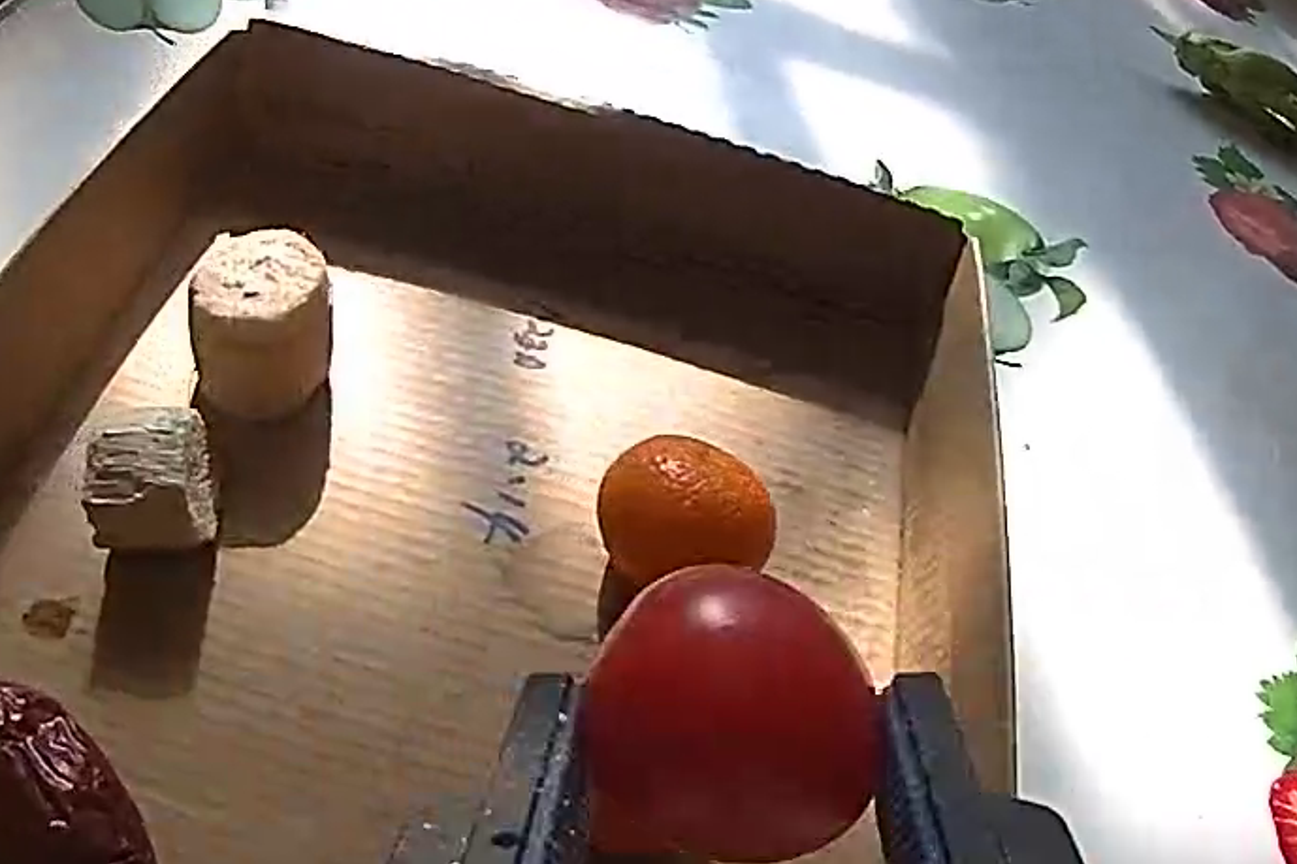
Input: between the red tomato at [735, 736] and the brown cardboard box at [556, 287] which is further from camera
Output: The brown cardboard box
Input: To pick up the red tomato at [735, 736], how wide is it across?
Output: 2.9 cm
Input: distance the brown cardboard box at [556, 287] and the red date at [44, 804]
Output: 17.6 cm
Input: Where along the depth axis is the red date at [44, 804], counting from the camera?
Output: 14.8 cm
